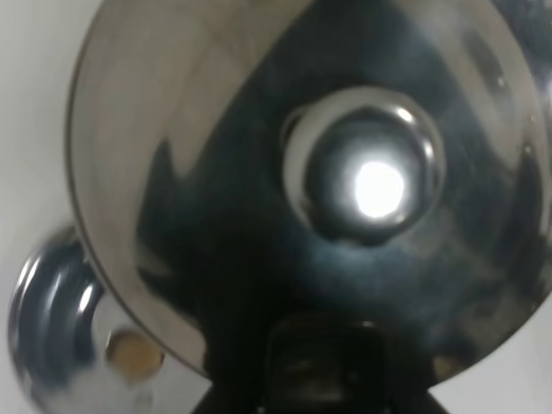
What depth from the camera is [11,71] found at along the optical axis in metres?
0.281

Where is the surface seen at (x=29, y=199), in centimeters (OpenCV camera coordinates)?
(-10.3, -0.3, 27.2)

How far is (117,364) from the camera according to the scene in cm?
25.3

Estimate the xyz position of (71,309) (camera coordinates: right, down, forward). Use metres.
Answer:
(-0.080, 0.040, 0.255)

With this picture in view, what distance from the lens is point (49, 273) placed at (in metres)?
0.255

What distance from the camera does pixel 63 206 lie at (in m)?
0.269

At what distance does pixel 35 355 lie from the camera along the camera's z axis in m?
0.256

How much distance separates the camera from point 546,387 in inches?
9.23

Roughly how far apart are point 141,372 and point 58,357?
1.33 inches

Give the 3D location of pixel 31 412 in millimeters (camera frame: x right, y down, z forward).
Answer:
(-99, 83, 264)

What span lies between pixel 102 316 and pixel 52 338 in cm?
2.1

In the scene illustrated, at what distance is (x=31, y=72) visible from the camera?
0.279 metres

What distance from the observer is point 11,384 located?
26.7cm

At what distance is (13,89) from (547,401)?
9.75 inches

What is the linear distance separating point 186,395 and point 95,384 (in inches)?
1.46

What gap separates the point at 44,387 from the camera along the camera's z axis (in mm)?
259

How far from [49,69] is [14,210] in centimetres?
6.2

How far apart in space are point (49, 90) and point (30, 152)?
0.028m
